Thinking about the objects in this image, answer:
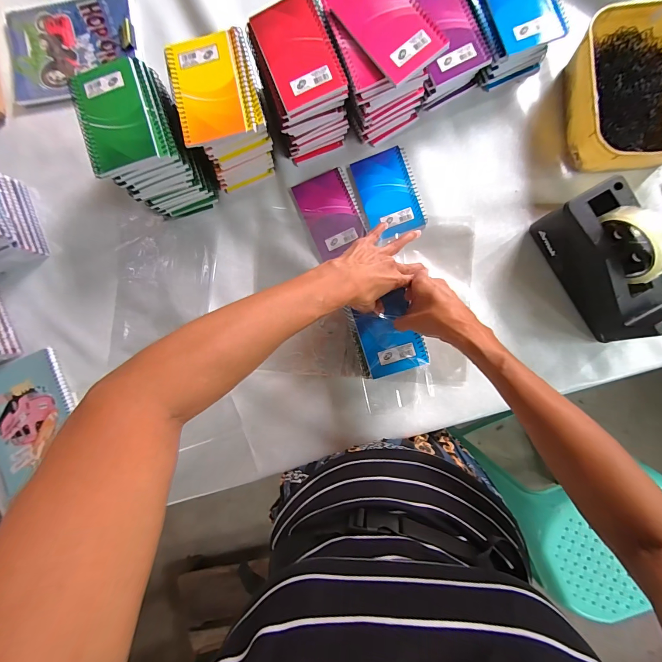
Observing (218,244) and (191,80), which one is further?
(218,244)

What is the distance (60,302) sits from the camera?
1.735ft

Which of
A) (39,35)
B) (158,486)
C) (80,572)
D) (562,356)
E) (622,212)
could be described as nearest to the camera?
(80,572)

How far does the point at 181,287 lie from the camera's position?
520 mm

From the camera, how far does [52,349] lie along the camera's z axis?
532mm

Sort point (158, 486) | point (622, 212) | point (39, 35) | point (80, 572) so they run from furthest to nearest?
point (39, 35)
point (622, 212)
point (158, 486)
point (80, 572)

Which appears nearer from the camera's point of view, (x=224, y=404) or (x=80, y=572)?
(x=80, y=572)

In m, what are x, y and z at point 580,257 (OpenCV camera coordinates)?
(0.331, -0.098, 0.420)

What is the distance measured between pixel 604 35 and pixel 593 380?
48.6cm

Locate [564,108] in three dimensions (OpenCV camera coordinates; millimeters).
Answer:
(350, -333, 473)

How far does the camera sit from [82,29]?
0.53m

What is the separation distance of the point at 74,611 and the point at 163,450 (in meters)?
0.08

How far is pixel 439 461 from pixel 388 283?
0.23 m

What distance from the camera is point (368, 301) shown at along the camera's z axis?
36.4 cm

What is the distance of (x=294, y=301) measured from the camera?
290mm

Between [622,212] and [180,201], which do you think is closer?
[622,212]

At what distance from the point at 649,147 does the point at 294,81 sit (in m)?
0.52

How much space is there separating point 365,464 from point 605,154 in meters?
0.52

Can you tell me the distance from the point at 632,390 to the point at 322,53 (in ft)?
5.69

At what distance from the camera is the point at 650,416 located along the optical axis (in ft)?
4.38

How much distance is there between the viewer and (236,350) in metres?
0.24

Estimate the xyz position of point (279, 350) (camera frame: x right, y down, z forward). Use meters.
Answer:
(-0.080, 0.031, 0.495)

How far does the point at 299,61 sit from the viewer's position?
391 mm
